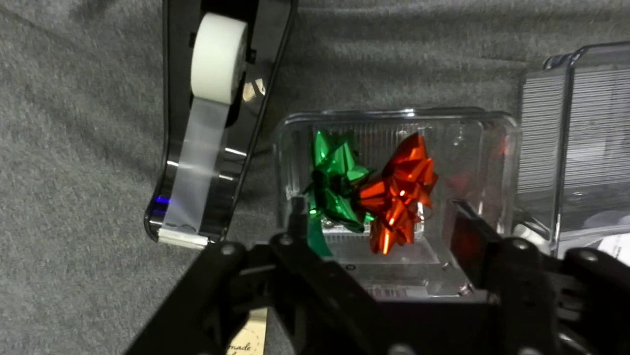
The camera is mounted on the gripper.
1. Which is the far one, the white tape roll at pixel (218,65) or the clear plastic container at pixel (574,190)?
I'd go with the clear plastic container.
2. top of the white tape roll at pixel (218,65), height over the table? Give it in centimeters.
Its top is 5.9 cm up.
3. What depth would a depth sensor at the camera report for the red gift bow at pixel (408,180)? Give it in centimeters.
Roughly 18.5 cm from the viewpoint.
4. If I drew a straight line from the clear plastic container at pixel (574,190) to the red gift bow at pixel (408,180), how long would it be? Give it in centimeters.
It comes to 16.4 cm.
